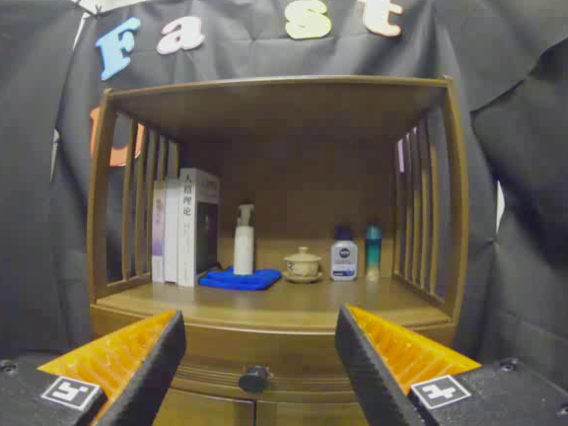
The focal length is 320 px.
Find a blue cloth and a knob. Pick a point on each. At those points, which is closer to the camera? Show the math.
Blue cloth: pixel (222, 279), depth ~ 60.0 cm
Knob: pixel (252, 381), depth ~ 31.7 cm
Depths: 31.7 < 60.0
Answer: knob
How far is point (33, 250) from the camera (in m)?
1.03
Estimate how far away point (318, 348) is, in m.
0.34
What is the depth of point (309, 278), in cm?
62.5
